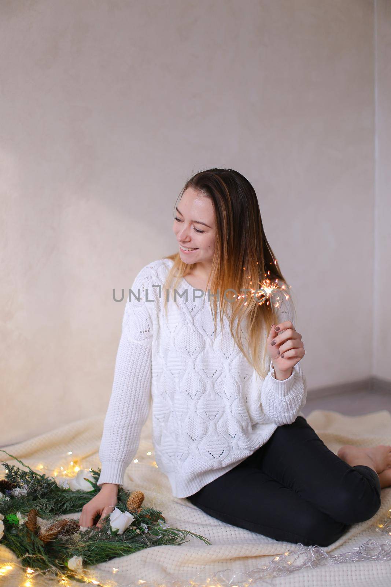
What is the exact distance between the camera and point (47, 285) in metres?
2.16

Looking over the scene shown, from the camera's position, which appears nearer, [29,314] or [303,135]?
[29,314]

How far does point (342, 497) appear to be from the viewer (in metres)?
1.28

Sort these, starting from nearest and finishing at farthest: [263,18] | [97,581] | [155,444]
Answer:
[97,581] < [155,444] < [263,18]

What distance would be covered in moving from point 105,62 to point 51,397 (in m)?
1.38

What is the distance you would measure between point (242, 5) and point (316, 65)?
0.48 meters

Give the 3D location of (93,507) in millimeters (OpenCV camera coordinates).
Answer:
(-251, 523, 1313)

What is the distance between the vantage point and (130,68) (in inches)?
86.7

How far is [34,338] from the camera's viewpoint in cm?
216

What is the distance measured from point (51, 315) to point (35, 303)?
0.08 m

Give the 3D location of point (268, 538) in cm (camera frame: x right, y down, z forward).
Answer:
(19, 62, 135)

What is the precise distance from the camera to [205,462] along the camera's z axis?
4.53ft

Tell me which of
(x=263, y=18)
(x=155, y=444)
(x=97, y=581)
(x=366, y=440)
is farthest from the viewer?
(x=263, y=18)

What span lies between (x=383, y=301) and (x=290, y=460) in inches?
69.4

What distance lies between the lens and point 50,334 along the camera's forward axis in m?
2.19

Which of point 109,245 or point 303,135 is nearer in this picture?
point 109,245

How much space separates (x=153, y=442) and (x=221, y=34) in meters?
1.82

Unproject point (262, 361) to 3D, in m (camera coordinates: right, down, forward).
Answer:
(0.18, 0.18, 1.44)

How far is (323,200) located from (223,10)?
3.34ft

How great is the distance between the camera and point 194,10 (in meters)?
2.32

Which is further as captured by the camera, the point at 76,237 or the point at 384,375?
the point at 384,375

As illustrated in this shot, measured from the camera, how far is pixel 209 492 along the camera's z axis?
1.42m

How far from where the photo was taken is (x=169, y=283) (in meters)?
1.47
